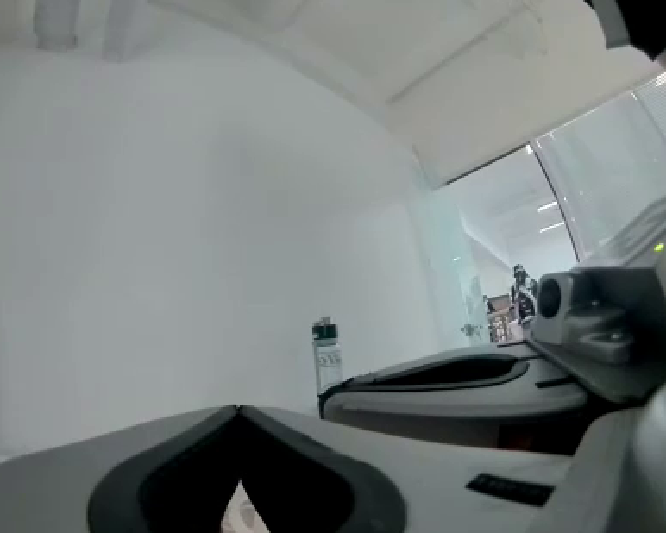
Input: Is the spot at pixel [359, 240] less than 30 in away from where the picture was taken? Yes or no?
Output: No.
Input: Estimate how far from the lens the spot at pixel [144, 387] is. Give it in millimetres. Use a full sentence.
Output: In this image, the depth of the spot at pixel [144, 387] is roughly 401 mm.
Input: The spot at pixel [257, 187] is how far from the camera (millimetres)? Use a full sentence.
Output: Measured from the camera, the spot at pixel [257, 187] is 792 mm away.
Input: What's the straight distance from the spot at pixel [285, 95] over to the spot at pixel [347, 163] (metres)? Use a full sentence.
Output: The distance from the spot at pixel [285, 95] to the spot at pixel [347, 163] is 0.441 m.
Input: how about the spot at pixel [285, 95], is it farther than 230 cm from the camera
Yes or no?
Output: No.
